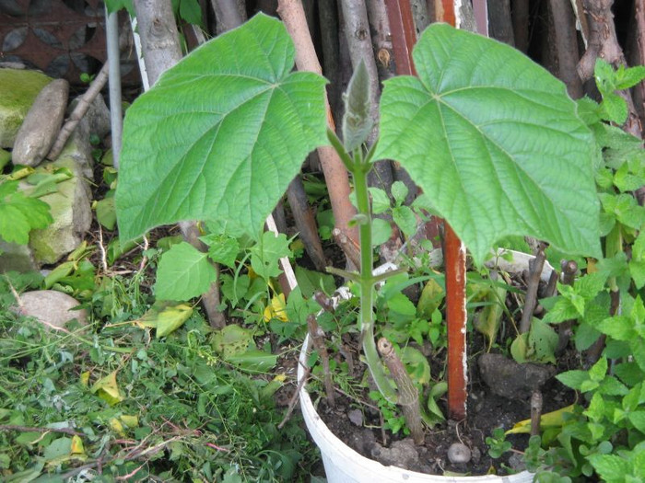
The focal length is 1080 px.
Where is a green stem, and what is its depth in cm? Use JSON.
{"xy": [368, 281], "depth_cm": 110.7}
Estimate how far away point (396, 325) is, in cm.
144.7
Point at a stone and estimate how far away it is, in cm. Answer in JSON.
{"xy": [64, 213], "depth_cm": 196.3}
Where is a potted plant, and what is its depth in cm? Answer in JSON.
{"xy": [426, 125], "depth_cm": 96.5}
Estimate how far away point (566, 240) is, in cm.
96.5
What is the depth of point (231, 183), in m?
0.971
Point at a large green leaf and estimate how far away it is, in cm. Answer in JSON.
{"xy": [492, 143], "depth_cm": 98.1}
